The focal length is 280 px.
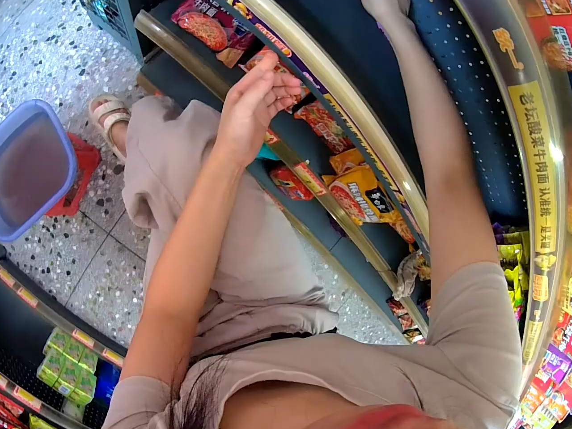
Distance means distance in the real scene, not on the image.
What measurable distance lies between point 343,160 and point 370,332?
1.233 meters

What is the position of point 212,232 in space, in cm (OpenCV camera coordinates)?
(-9.0, 2.2, 32.7)

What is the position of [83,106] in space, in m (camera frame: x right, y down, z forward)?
(-0.696, -0.408, 0.724)

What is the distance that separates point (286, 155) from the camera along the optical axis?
606 millimetres

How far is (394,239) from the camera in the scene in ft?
2.396

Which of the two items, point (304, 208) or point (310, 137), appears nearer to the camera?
point (310, 137)

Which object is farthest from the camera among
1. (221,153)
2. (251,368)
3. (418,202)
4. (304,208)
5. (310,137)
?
(304,208)

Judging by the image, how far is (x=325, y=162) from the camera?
61.7 centimetres

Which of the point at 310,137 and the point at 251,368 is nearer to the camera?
the point at 251,368

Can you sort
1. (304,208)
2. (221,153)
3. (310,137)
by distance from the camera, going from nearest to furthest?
(221,153), (310,137), (304,208)

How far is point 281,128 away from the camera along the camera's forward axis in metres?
0.584

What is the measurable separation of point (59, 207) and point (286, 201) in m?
0.817

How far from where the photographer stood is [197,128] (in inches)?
13.56

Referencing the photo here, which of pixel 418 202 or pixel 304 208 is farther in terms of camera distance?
pixel 304 208

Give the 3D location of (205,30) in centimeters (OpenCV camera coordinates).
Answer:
(-14.2, -36.4, 43.1)

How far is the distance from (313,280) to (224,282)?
0.613 feet

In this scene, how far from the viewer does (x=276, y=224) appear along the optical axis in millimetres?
436

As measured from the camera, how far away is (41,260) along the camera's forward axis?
2.419 feet

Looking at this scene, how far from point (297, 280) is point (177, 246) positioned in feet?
0.767

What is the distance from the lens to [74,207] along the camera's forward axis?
29.83 inches

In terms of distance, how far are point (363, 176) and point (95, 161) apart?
838 mm

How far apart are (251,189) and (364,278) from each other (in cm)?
88.7

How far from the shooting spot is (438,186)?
285 mm
